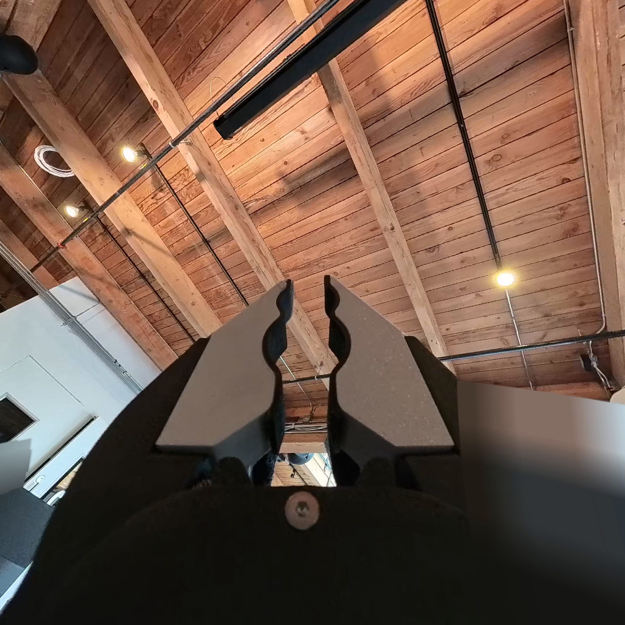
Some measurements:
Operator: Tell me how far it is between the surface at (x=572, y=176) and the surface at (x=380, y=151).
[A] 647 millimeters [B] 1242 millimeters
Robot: B
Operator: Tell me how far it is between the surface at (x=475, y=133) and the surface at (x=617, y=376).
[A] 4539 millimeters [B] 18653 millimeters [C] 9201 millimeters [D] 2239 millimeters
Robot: D
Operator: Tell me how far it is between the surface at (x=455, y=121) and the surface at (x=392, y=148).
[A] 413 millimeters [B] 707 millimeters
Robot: A
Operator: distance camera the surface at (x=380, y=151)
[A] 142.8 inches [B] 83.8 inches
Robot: B
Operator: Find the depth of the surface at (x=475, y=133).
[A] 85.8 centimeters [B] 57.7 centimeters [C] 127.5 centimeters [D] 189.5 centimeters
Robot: D
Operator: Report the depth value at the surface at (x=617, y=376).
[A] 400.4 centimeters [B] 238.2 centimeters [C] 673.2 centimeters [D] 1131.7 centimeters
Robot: B
